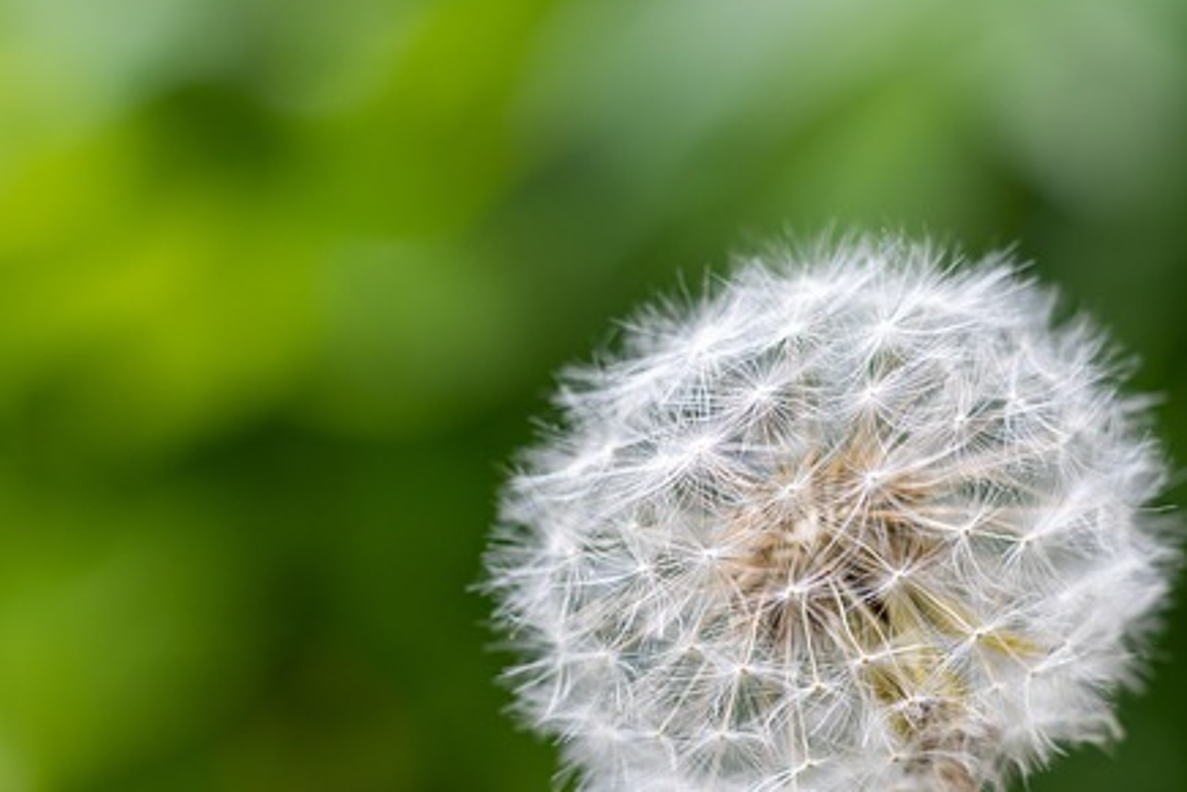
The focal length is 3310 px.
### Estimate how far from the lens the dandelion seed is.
0.202 meters

